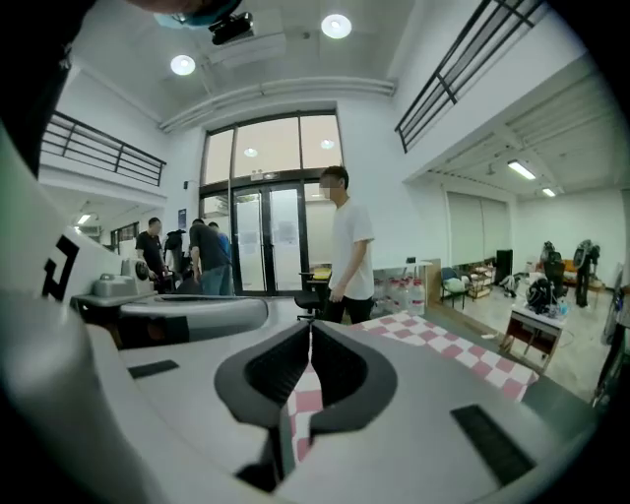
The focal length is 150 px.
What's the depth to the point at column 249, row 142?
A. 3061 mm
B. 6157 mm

A

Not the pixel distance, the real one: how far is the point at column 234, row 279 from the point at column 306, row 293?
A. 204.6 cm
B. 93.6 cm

A

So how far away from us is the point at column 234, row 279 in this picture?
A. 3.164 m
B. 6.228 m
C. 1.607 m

A

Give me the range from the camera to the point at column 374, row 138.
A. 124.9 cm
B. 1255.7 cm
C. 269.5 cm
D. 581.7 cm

C

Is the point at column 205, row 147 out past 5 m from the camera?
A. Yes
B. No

B

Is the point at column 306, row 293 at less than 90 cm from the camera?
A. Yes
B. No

B

